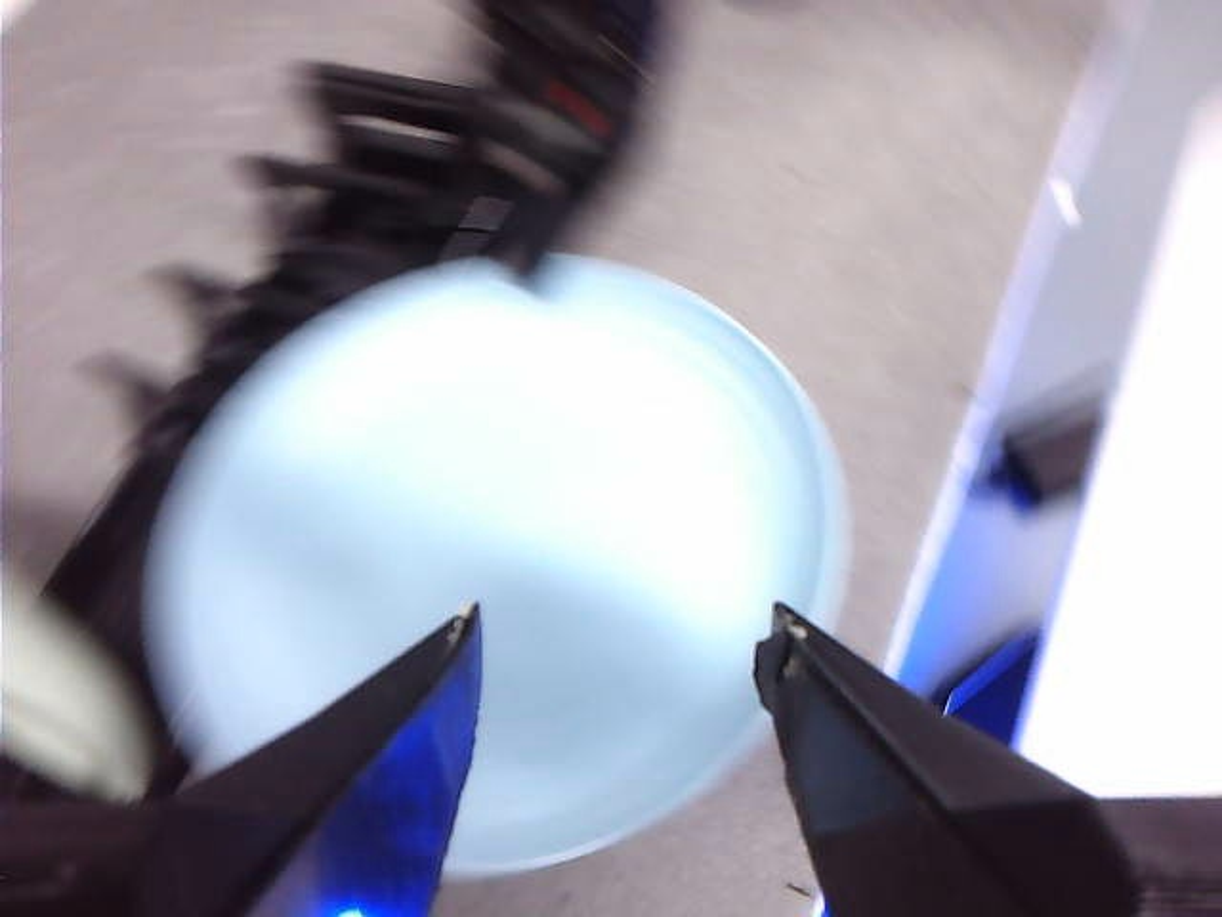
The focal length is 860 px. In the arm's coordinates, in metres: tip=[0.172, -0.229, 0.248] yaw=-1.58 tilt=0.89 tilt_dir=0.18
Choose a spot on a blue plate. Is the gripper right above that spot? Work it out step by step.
Blue plate: pixel (516, 554)
Spot straight below the gripper: (769, 838)
Offset right in the picture ≈ -0.073 m
Offset up in the picture ≈ 0.083 m
Picture right, in the arm's axes = (cos(yaw), sin(yaw)) = (cos(-1.58), sin(-1.58)) = (-0.009, -1.000)
Picture up, in the arm's axes = (-sin(yaw), cos(yaw)) = (1.000, -0.009)
Move = offset right · picture right + offset up · picture up = -0.073 · (-0.009, -1.000) + 0.083 · (1.000, -0.009) = (0.084, 0.072) m
Goal = tip + move = (0.172, -0.229) + (0.084, 0.072) = (0.256, -0.157) m
Length of the move = √(0.084² + 0.072²) = 0.111 m
Lined up (within 0.02 m)? 0.111 ≥ 0.02, so no
